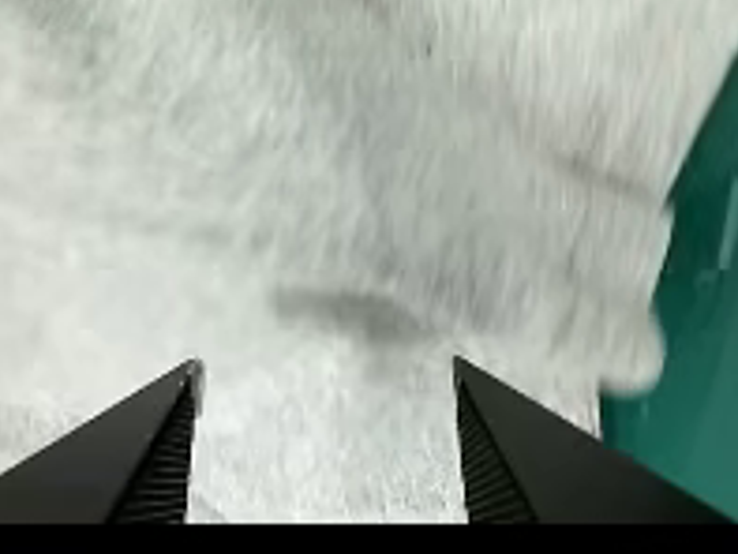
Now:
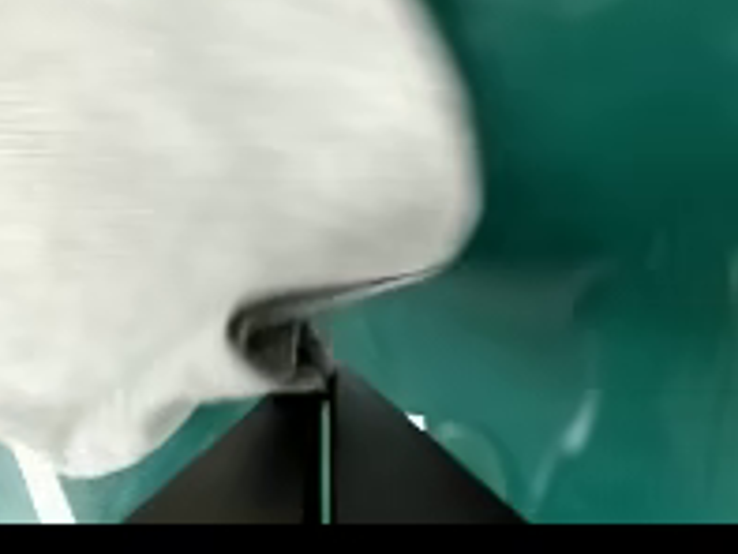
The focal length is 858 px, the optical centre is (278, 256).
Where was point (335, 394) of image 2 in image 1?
on the gripper
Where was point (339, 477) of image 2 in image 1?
on the gripper
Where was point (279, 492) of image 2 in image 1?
on the gripper
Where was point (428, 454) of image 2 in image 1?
on the gripper
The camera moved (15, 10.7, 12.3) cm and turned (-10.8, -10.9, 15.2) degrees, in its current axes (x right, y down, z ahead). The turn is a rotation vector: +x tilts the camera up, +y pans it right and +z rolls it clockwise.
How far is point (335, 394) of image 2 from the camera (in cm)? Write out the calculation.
Same point in image 1: it moves with the camera, so can't triangulate
Depth ~ 14.9 cm
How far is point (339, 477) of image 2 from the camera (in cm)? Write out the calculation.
Same point in image 1: it moves with the camera, so can't triangulate
Depth ~ 12.3 cm
